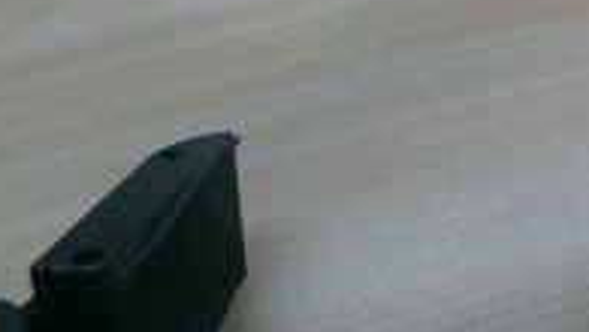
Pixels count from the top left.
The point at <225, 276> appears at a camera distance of 9.1 centimetres.
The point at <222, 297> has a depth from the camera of 9.3 centimetres.
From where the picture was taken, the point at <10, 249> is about 12.1 centimetres away.
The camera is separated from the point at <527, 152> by 11.7 centimetres.
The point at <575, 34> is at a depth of 12.7 centimetres.
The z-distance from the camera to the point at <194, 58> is 13.5 centimetres.
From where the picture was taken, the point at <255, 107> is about 12.8 centimetres away.
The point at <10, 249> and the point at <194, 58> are 4.6 centimetres apart.
